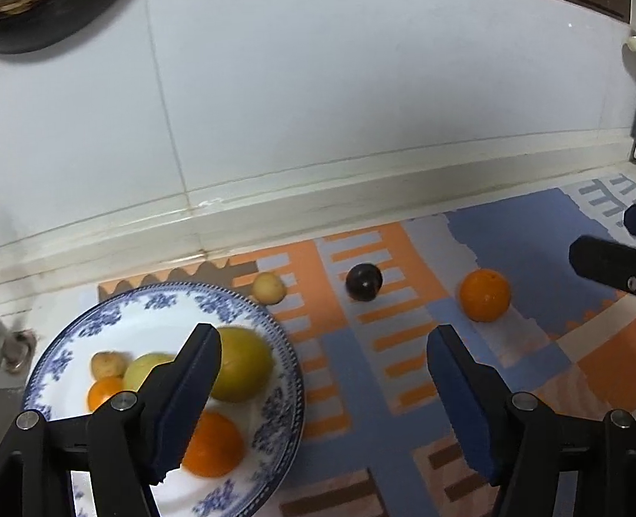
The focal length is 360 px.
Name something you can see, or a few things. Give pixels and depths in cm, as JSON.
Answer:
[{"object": "blue-and-white plate", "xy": [270, 461], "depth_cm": 17.5}, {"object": "orange", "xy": [484, 294], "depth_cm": 23.6}, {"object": "small yellow fruit", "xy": [268, 288], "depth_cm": 27.3}, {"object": "dark plum", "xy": [364, 282], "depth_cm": 26.7}, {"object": "small brown fruit", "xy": [108, 364], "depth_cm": 21.2}, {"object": "large yellow fruit", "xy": [243, 364], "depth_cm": 19.4}]

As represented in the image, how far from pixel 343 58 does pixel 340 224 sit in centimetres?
16.0

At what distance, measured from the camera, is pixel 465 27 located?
0.279 meters

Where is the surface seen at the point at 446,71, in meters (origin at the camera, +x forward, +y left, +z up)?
(0.306, -0.127, 0.182)

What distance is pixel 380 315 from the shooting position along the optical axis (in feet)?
0.877

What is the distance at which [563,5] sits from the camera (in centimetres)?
27.5

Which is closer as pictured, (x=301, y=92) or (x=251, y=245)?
(x=301, y=92)

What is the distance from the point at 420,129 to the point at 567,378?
0.880 ft

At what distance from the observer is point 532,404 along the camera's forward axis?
70 millimetres

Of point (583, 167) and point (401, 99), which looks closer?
point (401, 99)

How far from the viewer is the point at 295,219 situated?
0.348 meters

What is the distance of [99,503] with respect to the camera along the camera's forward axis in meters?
0.044

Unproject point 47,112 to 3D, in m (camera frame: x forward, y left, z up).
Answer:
(0.225, 0.231, 0.119)

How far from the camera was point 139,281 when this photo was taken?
0.302 metres

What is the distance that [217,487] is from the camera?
0.166m

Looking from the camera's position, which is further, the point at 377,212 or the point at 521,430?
the point at 377,212

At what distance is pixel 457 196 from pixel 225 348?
307 mm

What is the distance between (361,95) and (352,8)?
0.266ft
